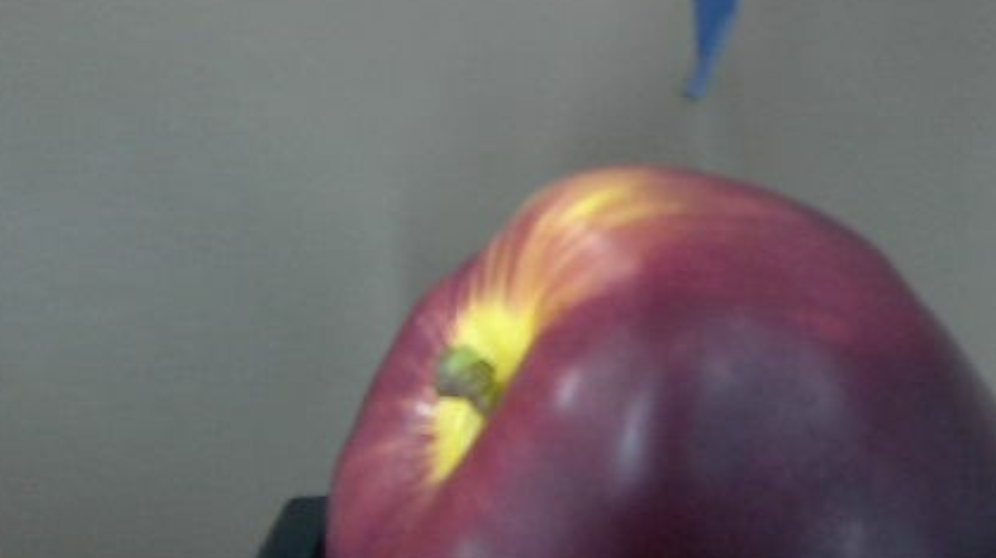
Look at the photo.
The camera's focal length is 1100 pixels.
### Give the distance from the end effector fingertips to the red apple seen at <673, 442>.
0.047m

